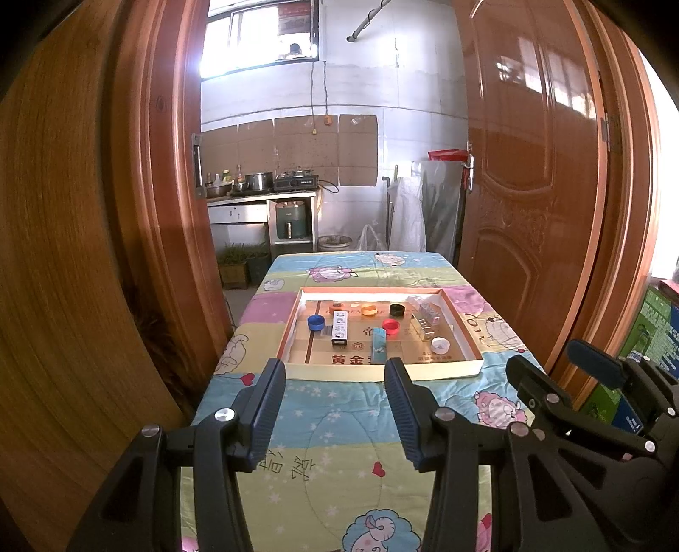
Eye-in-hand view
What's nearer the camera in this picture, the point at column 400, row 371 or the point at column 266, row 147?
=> The point at column 400, row 371
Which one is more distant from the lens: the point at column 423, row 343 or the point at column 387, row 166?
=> The point at column 387, row 166
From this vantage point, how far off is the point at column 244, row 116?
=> 181 cm
